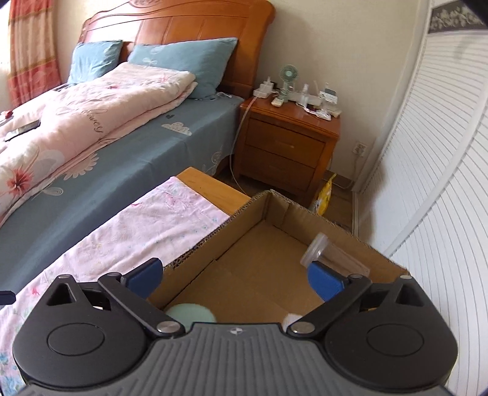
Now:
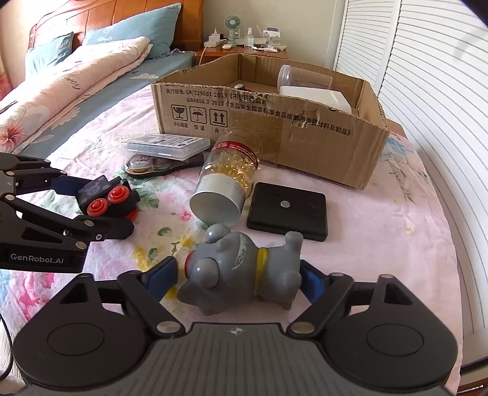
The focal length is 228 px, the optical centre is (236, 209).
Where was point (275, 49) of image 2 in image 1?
[328, 116]
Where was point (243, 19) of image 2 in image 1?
[301, 70]
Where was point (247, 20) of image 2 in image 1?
[306, 70]
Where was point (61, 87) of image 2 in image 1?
[81, 128]
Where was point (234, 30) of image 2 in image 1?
[288, 82]
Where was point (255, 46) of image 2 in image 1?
[307, 107]
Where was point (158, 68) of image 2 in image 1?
[196, 117]
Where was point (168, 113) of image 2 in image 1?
hidden
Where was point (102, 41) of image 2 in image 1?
[147, 64]
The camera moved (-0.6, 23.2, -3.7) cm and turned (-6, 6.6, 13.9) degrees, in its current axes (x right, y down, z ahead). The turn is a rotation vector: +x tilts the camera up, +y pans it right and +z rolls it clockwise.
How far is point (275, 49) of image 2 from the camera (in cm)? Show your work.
Match in image 1: (328, 116)
Lens distortion: too large to triangulate
Estimated depth ≈ 102.4 cm
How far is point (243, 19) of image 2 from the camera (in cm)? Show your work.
Match in image 1: (301, 70)
Lens distortion: too large to triangulate
Estimated depth ≈ 104.2 cm
